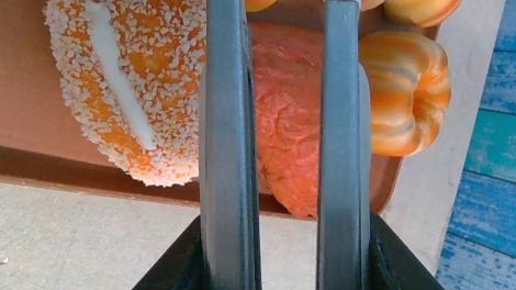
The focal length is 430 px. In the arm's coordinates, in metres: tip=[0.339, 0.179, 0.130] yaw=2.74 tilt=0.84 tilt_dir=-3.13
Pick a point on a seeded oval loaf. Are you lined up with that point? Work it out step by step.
Seeded oval loaf: pixel (127, 86)
Going straight down, the gripper lands at: (128, 155)
Offset right in the picture ≈ -0.002 m
Offset up in the picture ≈ 0.025 m
Picture right, in the arm's axes = (cos(yaw), sin(yaw)) = (cos(2.74), sin(2.74)) = (-0.920, 0.391)
Picture up, in the arm's axes = (-sin(yaw), cos(yaw)) = (-0.391, -0.920)
Move = offset right · picture right + offset up · picture up = -0.002 · (-0.920, 0.391) + 0.025 · (-0.391, -0.920) = (-0.008, -0.024) m
New position = tip + move = (0.339, 0.179) + (-0.008, -0.024) = (0.331, 0.155) m
Length of the move = √((-0.008)² + (-0.024)²) = 0.025 m
Lined up (within 0.02 m)? 0.025 ≥ 0.02, so no
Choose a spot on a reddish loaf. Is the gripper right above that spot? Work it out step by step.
Reddish loaf: pixel (287, 113)
Going straight down, the gripper lands at: (128, 155)
Offset right in the picture ≈ 0.079 m
Offset up in the picture ≈ 0.001 m
Picture right, in the arm's axes = (cos(yaw), sin(yaw)) = (cos(2.74), sin(2.74)) = (-0.920, 0.391)
Picture up, in the arm's axes = (-sin(yaw), cos(yaw)) = (-0.391, -0.920)
Move = offset right · picture right + offset up · picture up = 0.079 · (-0.920, 0.391) + 0.001 · (-0.391, -0.920) = (-0.073, 0.030) m
New position = tip + move = (0.339, 0.179) + (-0.073, 0.030) = (0.266, 0.209) m
Length of the move = √((-0.073)² + 0.030²) = 0.079 m
Lined up (within 0.02 m)? 0.079 ≥ 0.02, so no
